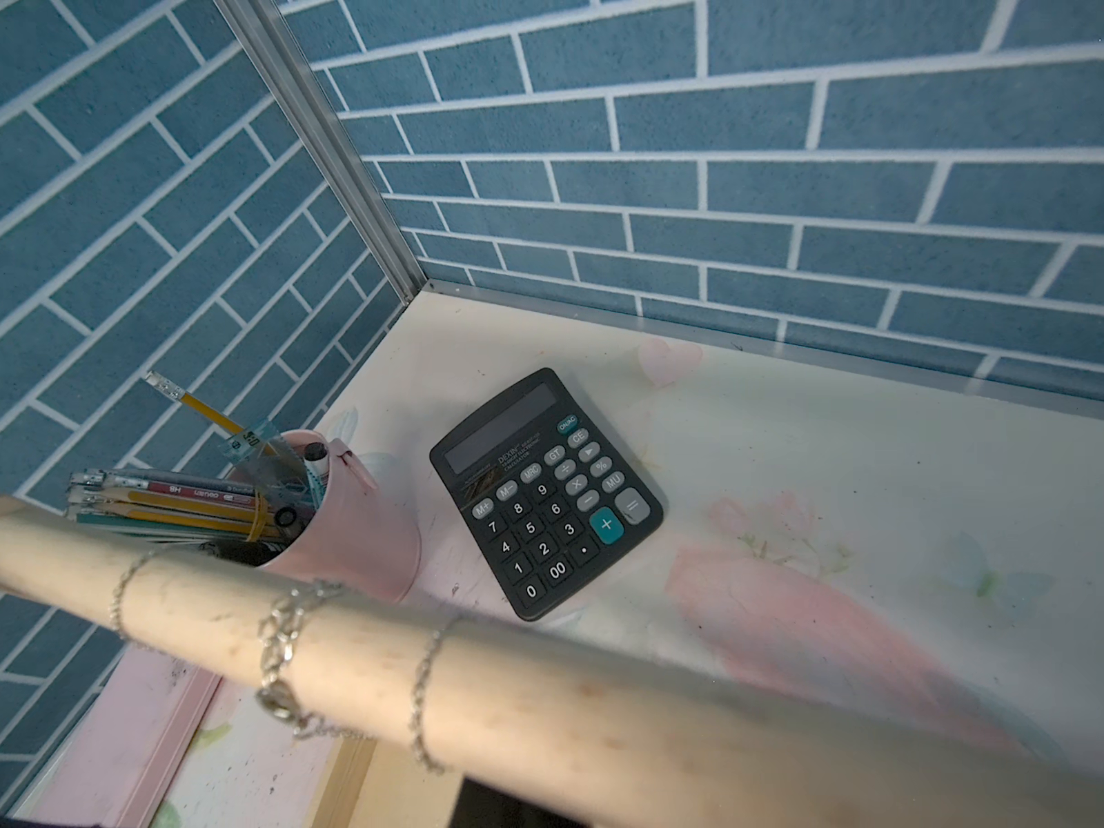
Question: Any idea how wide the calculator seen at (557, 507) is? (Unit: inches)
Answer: 4.7 inches.

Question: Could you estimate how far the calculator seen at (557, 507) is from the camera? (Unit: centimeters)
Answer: 32.9 centimeters.

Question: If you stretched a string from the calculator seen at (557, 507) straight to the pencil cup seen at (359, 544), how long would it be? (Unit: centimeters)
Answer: 13.5 centimeters.

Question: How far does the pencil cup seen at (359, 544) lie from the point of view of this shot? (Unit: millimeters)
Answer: 299 millimeters.

